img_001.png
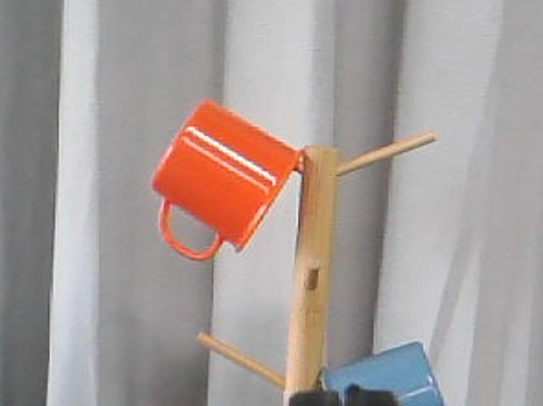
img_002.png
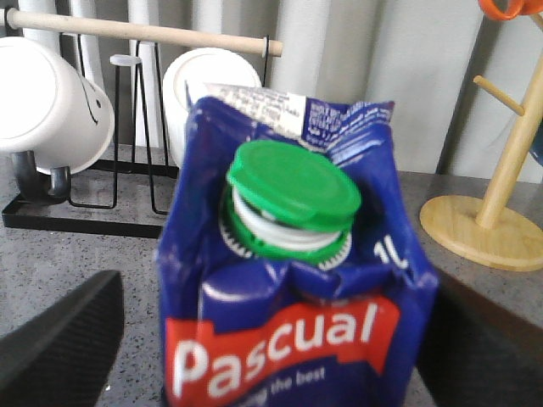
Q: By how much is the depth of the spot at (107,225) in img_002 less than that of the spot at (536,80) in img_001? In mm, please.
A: 273 millimetres
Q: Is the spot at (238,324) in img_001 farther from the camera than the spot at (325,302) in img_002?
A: Yep
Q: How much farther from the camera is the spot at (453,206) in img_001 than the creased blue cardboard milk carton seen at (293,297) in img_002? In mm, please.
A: 602 millimetres
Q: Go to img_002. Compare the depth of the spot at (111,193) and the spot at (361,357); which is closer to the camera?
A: The spot at (361,357)
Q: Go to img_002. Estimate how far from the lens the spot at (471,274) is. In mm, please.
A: Roughly 399 millimetres
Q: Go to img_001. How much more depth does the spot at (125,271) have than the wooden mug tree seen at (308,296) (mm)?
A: Roughly 187 millimetres
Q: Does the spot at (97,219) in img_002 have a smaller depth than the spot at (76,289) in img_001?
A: Yep
